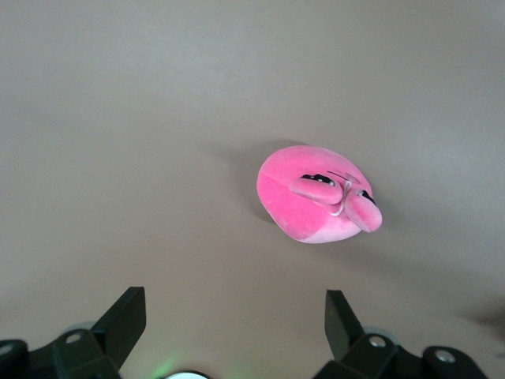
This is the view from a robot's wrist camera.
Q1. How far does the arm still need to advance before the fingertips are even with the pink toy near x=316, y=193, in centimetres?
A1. 20.0cm

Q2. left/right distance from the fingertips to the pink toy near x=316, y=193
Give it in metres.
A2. 0.083m right

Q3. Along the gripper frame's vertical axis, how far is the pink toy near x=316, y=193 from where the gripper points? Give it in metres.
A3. 0.044m up

